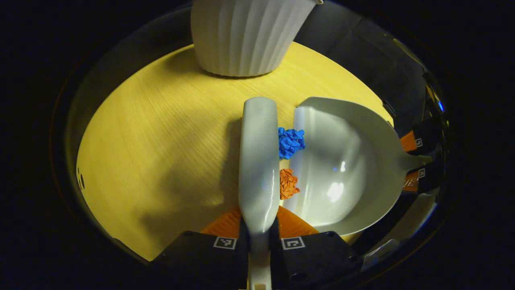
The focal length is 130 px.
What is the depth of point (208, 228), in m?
0.084
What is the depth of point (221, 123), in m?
0.175
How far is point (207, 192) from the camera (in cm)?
14.8
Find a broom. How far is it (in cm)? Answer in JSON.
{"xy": [260, 160], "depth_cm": 11.2}
